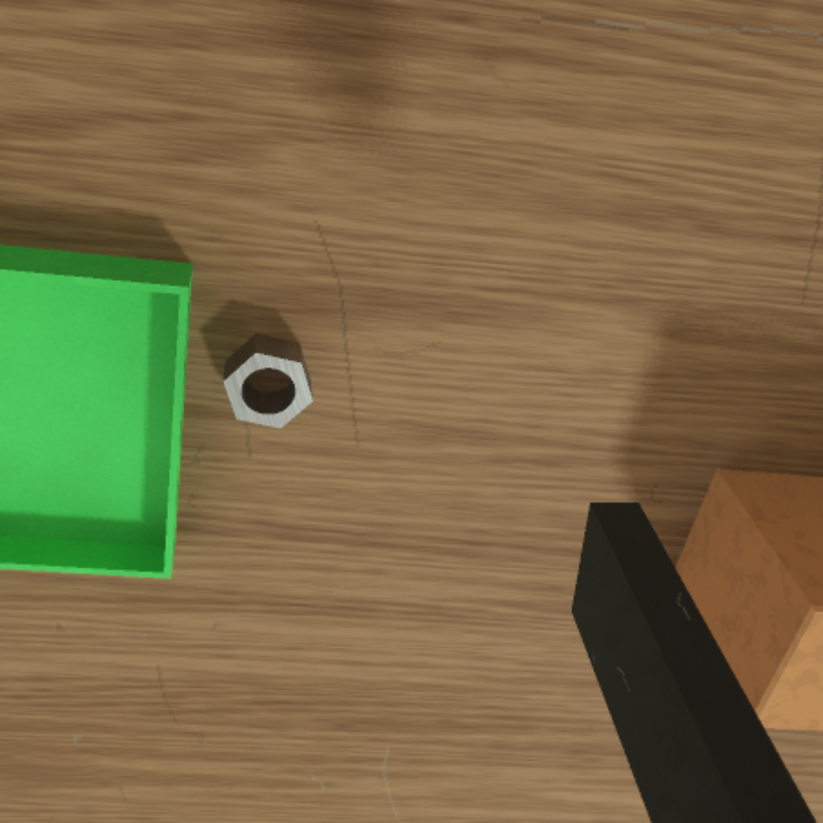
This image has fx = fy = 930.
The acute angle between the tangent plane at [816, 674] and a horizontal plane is 0°.
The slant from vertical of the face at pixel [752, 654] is 0°.
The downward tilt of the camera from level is 56°.
